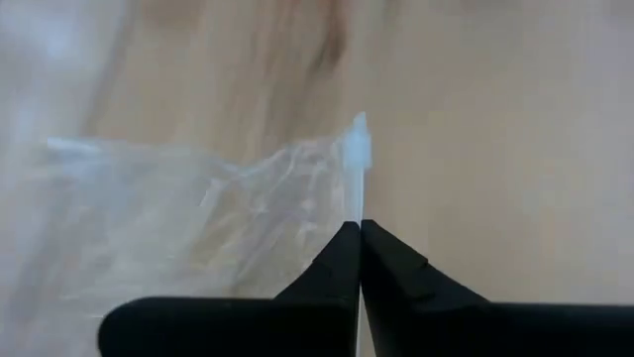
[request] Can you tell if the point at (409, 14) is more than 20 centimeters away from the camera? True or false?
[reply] False
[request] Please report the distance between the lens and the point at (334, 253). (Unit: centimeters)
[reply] About 7.7 centimeters
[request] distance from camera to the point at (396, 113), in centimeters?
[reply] About 15.6 centimeters
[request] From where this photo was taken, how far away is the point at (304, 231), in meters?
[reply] About 0.148 meters
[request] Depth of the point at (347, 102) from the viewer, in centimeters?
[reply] About 16.1 centimeters
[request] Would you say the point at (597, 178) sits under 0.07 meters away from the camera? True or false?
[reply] False
